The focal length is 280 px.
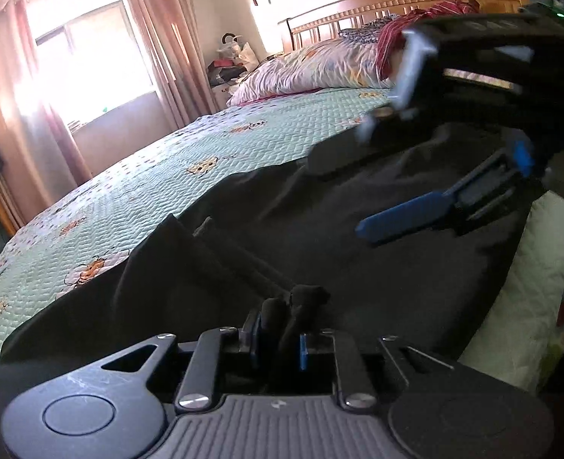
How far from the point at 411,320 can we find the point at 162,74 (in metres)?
2.610

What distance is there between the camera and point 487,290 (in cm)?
13.8

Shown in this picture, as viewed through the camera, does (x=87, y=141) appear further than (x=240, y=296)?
Yes

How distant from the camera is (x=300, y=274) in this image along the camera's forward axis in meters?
0.205

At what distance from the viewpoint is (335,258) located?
208 millimetres

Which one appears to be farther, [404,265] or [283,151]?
[283,151]

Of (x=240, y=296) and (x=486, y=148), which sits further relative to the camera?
(x=486, y=148)

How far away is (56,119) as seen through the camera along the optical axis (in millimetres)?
1586

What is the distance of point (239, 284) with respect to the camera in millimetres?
187

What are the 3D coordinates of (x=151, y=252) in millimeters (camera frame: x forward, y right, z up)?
(215, -108, -18)

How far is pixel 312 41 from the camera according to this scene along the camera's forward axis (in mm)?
1593

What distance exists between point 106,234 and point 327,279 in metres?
0.431

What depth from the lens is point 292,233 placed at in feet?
0.822

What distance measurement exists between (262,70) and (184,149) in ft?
3.092

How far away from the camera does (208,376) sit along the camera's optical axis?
68 mm

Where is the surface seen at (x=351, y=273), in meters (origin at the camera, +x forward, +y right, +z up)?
(0.192, 0.049, -0.030)

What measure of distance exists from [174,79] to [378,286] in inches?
101.34

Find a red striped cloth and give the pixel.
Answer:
(400,30)

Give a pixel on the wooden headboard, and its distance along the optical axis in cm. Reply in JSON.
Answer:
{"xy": [350, 16], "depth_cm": 128.0}

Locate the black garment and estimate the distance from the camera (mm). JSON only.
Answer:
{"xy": [312, 232], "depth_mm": 244}

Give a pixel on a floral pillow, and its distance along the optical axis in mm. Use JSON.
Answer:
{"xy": [305, 72], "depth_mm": 1110}
